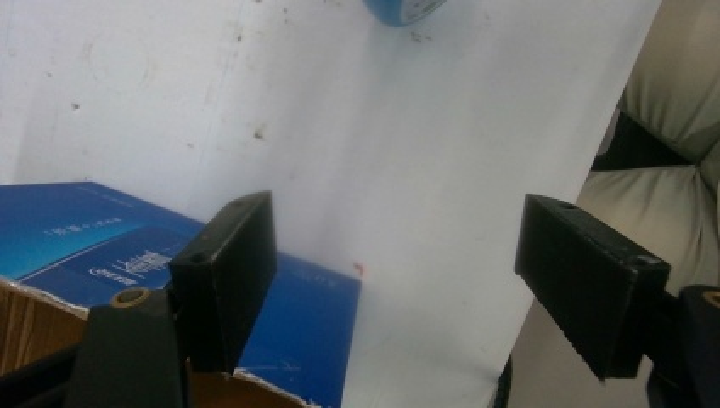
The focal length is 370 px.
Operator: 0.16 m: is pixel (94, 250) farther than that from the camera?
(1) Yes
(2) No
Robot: (1)
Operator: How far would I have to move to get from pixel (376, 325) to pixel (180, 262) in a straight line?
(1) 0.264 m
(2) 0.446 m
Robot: (1)
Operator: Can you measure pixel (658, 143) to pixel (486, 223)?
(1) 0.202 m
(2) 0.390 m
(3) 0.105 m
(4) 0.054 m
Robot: (2)
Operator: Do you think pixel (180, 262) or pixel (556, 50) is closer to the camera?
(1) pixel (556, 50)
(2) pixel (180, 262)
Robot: (2)
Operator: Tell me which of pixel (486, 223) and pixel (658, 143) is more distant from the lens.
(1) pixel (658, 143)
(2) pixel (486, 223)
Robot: (1)
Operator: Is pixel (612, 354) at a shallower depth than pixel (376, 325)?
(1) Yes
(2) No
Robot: (1)
